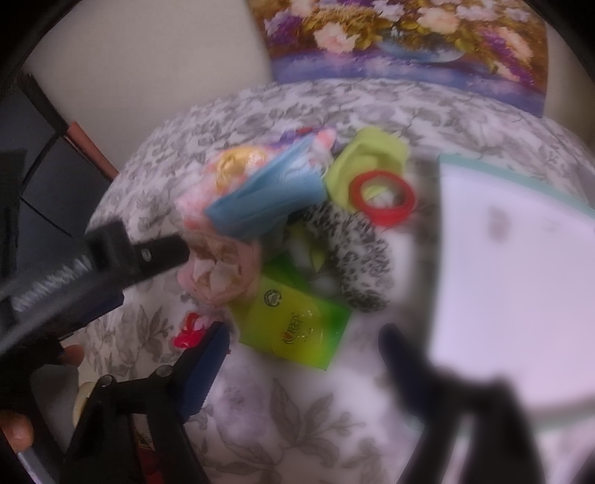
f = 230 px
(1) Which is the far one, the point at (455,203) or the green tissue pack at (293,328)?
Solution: the point at (455,203)
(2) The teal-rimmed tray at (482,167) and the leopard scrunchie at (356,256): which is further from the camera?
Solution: the teal-rimmed tray
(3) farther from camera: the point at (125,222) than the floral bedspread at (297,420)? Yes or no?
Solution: yes
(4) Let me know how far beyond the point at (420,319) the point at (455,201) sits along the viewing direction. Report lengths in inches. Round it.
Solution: approximately 1 in
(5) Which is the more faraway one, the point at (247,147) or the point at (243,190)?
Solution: the point at (247,147)
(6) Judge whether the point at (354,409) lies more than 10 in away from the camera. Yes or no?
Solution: no
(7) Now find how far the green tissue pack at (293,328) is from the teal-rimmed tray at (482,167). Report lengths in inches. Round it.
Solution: approximately 9 in
